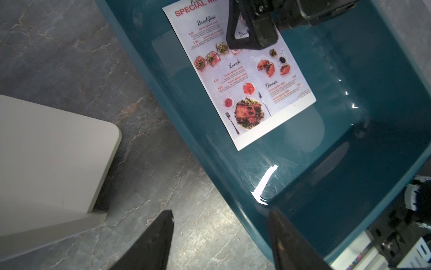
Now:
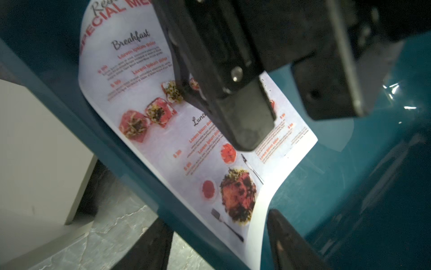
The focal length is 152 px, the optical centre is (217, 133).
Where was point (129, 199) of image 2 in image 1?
[135, 195]
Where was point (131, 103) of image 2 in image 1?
moved
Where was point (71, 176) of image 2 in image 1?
[92, 175]
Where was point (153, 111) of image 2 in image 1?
moved
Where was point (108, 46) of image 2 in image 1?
moved
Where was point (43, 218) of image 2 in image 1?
[70, 208]
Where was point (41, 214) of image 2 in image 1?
[68, 205]
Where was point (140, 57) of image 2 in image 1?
moved
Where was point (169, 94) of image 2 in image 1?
moved
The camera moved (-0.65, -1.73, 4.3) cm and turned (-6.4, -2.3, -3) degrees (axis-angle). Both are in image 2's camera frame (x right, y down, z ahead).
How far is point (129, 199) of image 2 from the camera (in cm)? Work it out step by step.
Match in image 1: (135, 195)
Lens distortion: small
With the camera's turn undone = (135, 195) rotated by (6.4, 2.3, 3) degrees = (143, 171)
Parallax in y = 171 - 199 = -28 px
Pixels from centre = 171 - 133 = 38 px
Depth = (focal length × move down - pixels from centre × move ahead) / parallax = (152 × (-1.73) - 38 × 4.3) / (-28) = (-262.96 - 163.4) / (-28) = -426.36 / (-28) = 15.2 cm
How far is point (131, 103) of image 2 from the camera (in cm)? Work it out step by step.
Match in image 1: it moved, so can't triangulate
Depth ≈ 10.5 cm
